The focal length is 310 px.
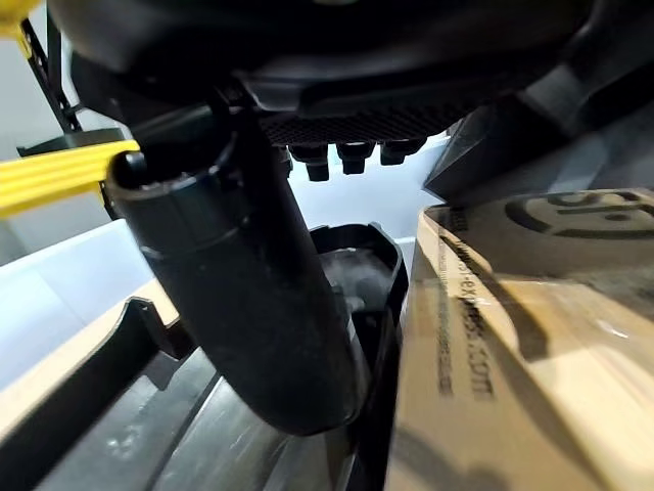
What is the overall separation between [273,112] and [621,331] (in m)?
0.100

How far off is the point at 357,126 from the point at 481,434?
72mm

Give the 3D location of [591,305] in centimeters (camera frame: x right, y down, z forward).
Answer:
(7.4, 1.4, 8.6)

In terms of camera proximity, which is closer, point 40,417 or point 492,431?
point 492,431

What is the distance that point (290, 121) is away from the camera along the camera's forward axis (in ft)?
0.206

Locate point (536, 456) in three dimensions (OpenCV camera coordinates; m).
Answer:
(0.041, 0.040, 0.060)

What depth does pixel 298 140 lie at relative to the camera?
73mm

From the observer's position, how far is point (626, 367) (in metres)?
0.071

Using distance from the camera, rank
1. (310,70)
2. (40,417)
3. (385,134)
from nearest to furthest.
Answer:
(310,70) < (385,134) < (40,417)

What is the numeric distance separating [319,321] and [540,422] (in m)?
0.052

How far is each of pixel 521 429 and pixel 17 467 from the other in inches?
6.34

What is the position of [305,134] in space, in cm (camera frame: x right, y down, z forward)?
(-0.5, -2.7, 7.0)

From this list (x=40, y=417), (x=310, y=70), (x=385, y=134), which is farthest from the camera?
(x=40, y=417)

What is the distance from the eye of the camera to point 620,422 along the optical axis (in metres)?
0.062

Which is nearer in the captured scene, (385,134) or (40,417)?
(385,134)

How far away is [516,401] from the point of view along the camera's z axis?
2.78 inches

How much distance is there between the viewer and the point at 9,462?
0.338 ft

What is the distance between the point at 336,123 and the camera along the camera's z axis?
0.066 meters

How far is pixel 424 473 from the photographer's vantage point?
2.43 inches

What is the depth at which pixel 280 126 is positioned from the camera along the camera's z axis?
0.065 metres

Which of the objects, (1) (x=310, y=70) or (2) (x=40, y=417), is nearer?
(1) (x=310, y=70)

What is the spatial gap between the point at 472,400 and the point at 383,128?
6.6cm
